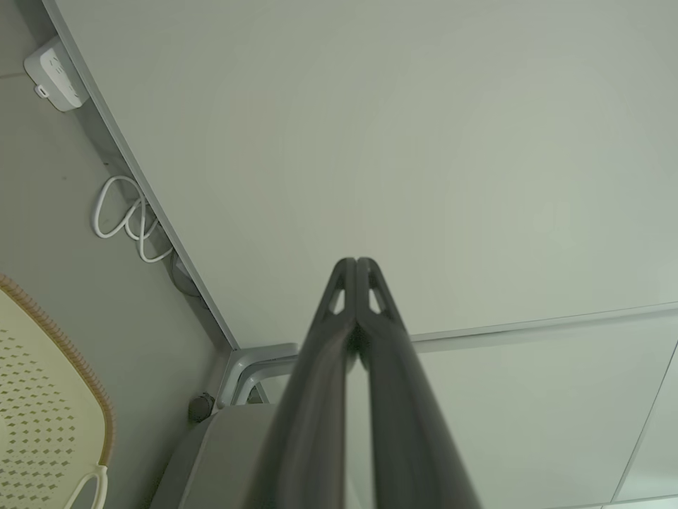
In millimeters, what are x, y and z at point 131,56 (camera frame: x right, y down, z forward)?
(-328, -312, 546)

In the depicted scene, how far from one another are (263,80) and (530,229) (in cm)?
57.4

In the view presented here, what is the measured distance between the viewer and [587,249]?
2.274 feet

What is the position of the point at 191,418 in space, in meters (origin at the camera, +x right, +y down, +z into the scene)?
(-0.339, 0.379, 0.825)

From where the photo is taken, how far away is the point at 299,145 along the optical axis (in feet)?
2.006

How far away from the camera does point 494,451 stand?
1178 mm

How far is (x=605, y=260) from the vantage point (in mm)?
706

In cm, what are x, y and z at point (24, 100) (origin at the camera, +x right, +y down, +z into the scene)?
(-48.4, -23.6, 53.4)

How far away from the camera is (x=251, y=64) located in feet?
1.777

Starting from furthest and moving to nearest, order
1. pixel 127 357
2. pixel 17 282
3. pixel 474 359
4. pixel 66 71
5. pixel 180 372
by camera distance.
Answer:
pixel 474 359, pixel 180 372, pixel 127 357, pixel 66 71, pixel 17 282

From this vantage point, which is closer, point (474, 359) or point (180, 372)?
point (180, 372)

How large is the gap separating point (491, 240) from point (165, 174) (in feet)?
2.134

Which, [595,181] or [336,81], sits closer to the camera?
[336,81]

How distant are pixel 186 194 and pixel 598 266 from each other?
879mm

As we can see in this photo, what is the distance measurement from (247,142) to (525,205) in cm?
53.6

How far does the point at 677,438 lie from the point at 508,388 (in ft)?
2.316

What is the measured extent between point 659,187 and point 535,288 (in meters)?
0.311

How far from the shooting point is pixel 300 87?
556mm

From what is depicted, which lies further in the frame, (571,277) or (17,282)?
(571,277)

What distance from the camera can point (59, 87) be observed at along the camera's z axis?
0.565 m

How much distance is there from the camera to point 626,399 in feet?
3.203

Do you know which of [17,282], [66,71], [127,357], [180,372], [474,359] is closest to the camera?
[17,282]

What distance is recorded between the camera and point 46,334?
380 mm
